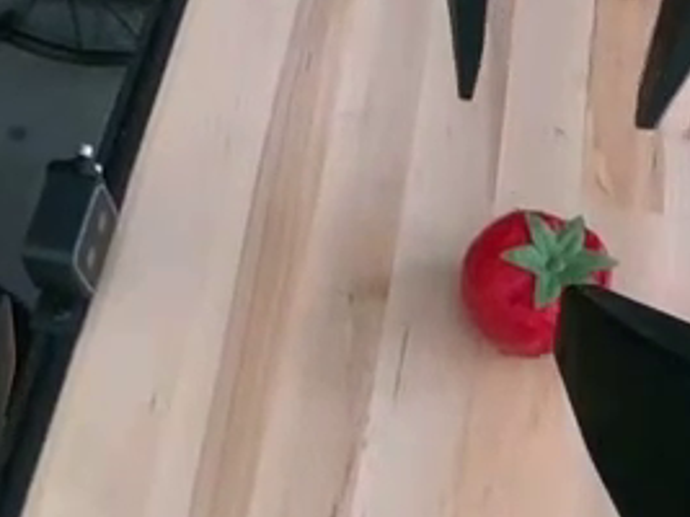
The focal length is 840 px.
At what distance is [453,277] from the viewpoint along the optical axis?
0.431 meters

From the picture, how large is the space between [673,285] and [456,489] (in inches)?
6.05

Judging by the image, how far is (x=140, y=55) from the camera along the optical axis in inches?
17.87

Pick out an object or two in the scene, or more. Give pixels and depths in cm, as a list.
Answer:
- tomato [528,277]: 37.3 cm

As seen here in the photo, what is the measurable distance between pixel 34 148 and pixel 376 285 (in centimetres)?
108.3

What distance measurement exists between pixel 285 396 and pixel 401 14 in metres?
0.233

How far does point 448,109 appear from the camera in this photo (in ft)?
1.534

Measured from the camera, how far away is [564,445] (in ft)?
1.337

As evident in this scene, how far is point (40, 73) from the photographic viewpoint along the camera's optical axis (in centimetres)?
139.7

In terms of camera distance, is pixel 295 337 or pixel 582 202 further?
pixel 582 202

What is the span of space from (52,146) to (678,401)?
4.531 ft

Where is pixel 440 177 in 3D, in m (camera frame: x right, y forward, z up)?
(0.048, 0.451, 0.043)

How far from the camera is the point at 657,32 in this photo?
29.7cm

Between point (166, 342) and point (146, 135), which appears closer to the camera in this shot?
point (166, 342)

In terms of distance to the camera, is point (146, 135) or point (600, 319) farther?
point (146, 135)

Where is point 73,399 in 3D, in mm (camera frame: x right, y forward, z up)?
(-126, 381, -65)

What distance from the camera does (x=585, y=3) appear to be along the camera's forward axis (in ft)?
1.667

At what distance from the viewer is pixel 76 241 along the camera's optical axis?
0.354 meters
